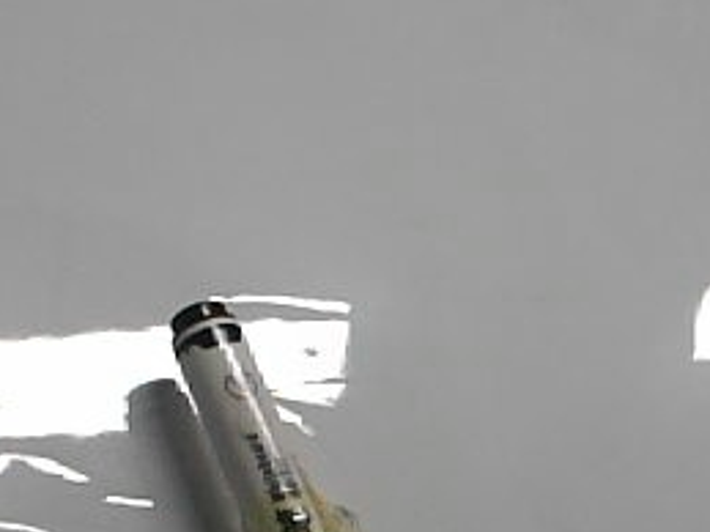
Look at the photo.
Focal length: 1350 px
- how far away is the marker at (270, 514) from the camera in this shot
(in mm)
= 267
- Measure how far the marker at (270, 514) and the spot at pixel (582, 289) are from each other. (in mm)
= 137
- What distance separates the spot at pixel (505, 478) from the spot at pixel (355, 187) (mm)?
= 87
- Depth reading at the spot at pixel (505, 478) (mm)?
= 324
